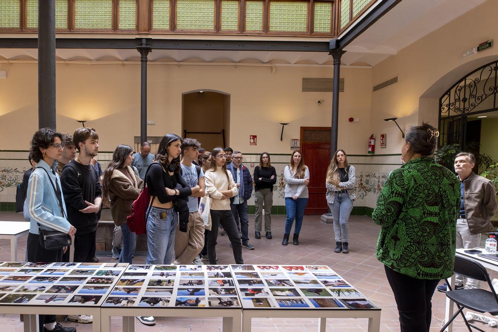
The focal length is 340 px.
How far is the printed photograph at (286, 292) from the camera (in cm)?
217.6
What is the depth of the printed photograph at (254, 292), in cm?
215.4
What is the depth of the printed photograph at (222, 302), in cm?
199.2
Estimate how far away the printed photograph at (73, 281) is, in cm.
227.3
